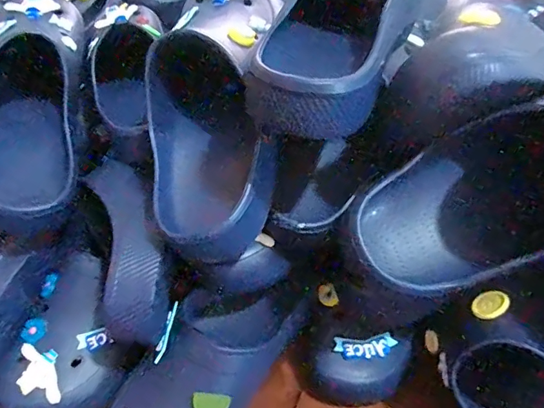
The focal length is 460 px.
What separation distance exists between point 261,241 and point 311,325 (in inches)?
5.08

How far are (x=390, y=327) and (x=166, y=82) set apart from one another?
325mm

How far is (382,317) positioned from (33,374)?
1.133 ft

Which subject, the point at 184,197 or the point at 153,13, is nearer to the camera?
the point at 184,197

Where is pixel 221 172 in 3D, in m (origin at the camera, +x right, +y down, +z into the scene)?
(-0.048, -0.030, 0.423)

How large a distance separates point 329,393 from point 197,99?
31.6 centimetres

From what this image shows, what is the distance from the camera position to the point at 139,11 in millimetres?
579

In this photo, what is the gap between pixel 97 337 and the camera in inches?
17.79

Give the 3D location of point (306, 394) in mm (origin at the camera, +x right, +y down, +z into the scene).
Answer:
(34, 192, 472)

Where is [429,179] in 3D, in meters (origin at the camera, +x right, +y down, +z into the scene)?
(0.124, -0.020, 0.372)

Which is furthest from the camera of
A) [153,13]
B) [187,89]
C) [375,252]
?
[153,13]

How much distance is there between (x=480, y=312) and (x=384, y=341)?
99 mm

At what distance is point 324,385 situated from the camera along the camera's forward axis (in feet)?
1.541

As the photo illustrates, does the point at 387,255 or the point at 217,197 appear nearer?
the point at 387,255

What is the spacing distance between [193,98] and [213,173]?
71mm

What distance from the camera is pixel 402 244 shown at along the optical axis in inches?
14.32

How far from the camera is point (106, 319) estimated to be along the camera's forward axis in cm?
46.0

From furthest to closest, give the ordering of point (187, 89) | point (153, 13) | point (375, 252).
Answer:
point (153, 13)
point (187, 89)
point (375, 252)

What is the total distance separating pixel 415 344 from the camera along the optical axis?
468mm

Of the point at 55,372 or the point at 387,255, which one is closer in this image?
the point at 387,255

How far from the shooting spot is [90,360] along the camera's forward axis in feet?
1.459

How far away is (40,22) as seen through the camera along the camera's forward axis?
1.656ft

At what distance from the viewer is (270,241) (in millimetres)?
416
